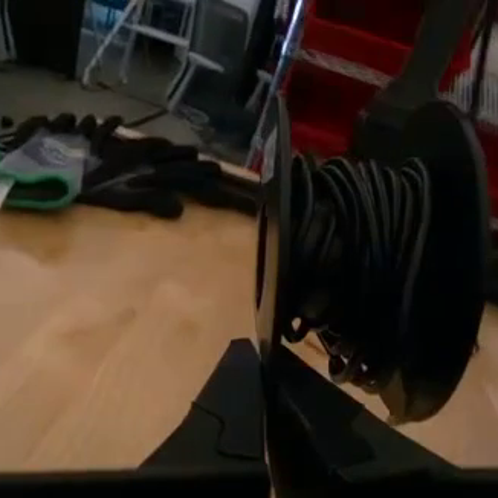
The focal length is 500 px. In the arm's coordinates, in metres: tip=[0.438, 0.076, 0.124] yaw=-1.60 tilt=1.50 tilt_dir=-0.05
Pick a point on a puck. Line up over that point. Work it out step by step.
Puck: pixel (371, 261)
Spot straight below the gripper: (267, 365)
Error right in the image ≈ 0.011 m
Error up in the image ≈ -0.002 m
Image right, in the arm's axes = (cos(yaw), sin(yaw)) = (cos(-1.60), sin(-1.60)) = (-0.029, -1.000)
Image up, in the arm's axes = (-sin(yaw), cos(yaw)) = (1.000, -0.029)
Move = error right × image right + error up × image up = 0.011 × (-0.029, -1.000) + (-0.002) × (1.000, -0.029) = (-0.002, -0.011) m
Target = tip + move = (0.438, 0.076) + (-0.002, -0.011) = (0.436, 0.065) m
Length of the move = √((-0.002)² + (-0.011)²) = 0.011 m
Lined up before moving (within 0.02 m)? 0.011 < 0.02, so yes
